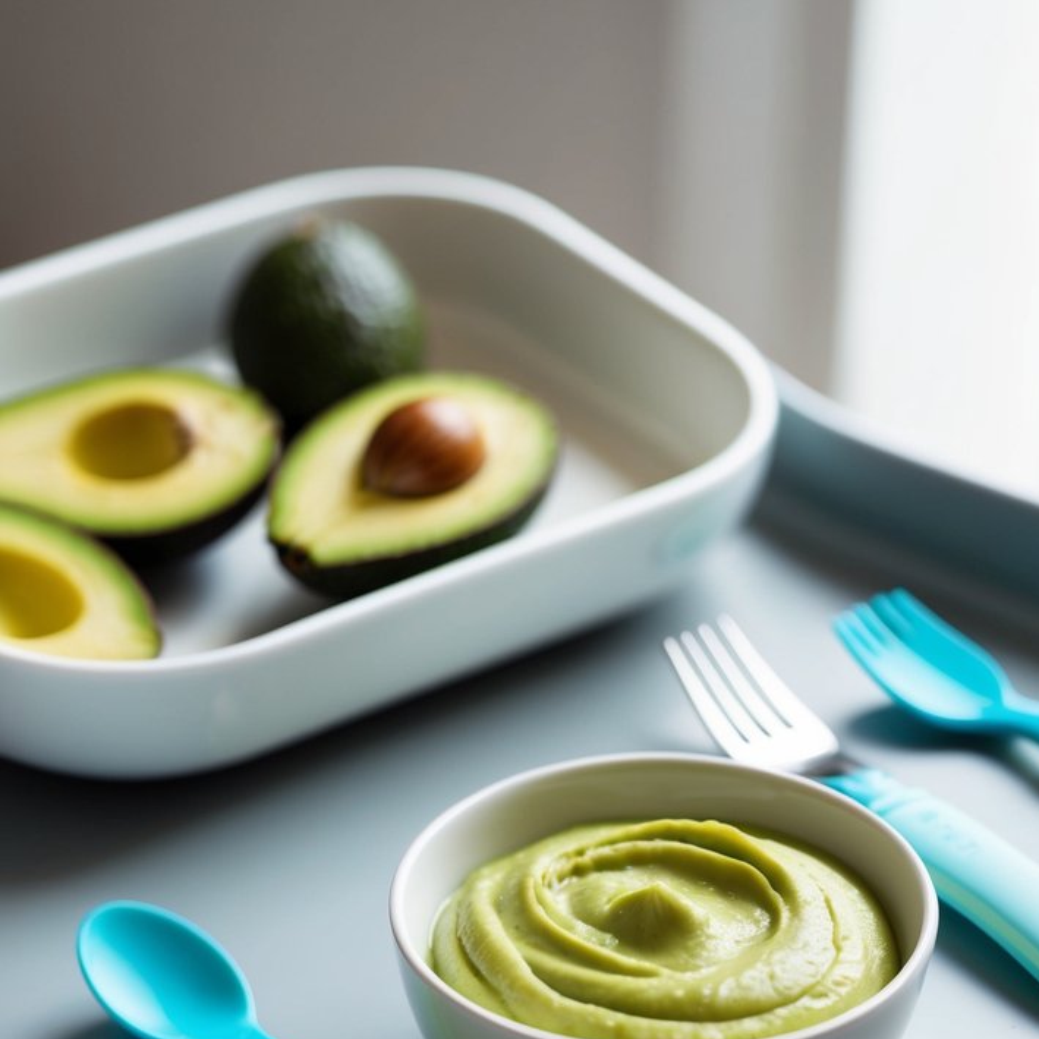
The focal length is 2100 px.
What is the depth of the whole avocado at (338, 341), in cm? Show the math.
Edge pixels: (235, 368), (410, 278)
Actual size ~ 8.9 cm
Size in the image = sqrt((410 - 235)**2 + (368 - 278)**2) = 197 px
Distance = focal length * actual size / size in the image = 2100 * 8.9 / 197 = 94.9 cm
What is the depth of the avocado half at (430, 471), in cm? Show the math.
Edge pixels: (268, 539), (555, 425)
Actual size ~ 12.6 cm
Size in the image = sqrt((555 - 268)**2 + (539 - 425)**2) = 309 px
Distance = focal length * actual size / size in the image = 2100 * 12.6 / 309 = 85.6 cm
